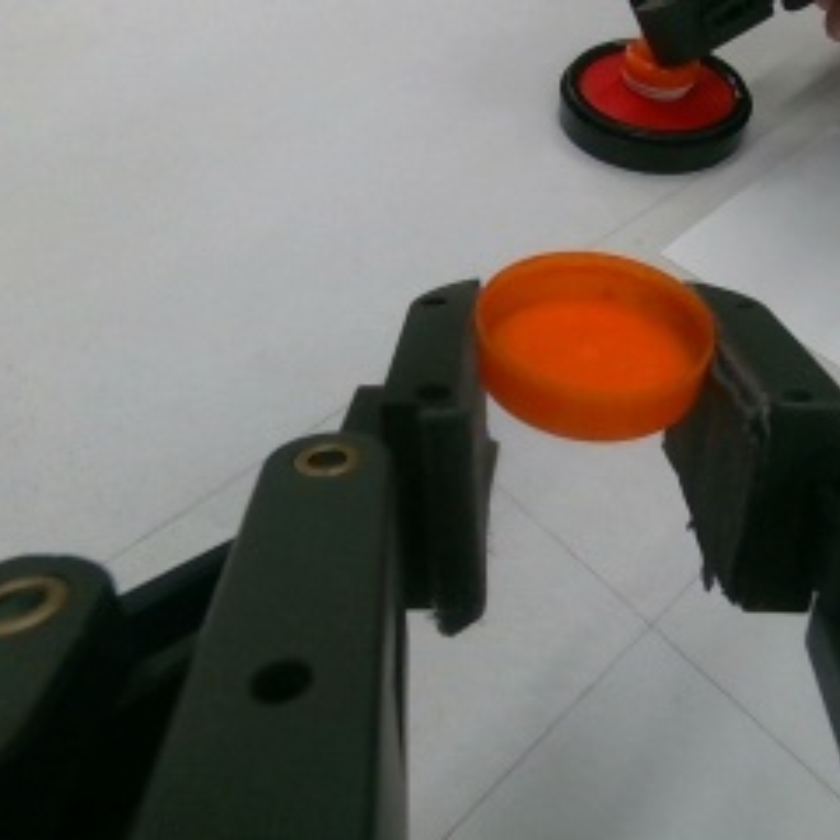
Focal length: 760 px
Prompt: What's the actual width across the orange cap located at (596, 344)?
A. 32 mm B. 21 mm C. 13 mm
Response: A

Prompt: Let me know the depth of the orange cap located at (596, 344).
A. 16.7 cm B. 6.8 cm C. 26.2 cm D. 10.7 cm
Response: D

